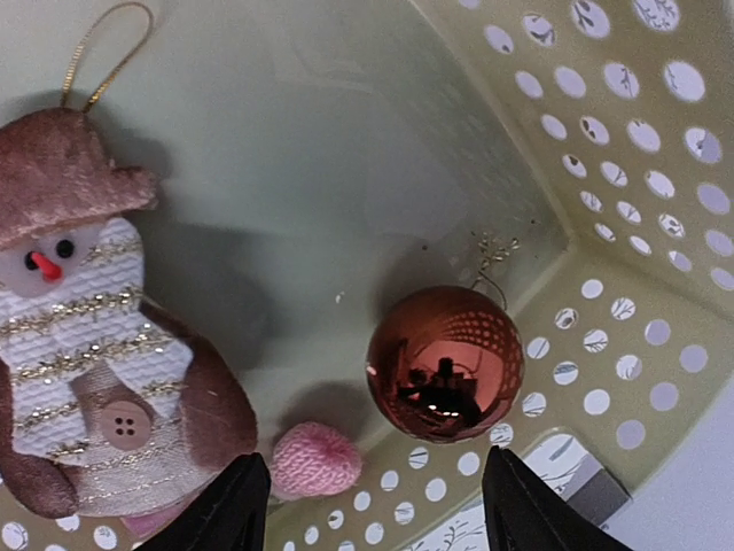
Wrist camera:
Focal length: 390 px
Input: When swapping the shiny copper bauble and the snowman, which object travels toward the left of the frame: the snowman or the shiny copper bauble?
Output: the shiny copper bauble
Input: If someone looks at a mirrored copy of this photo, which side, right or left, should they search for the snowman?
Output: right
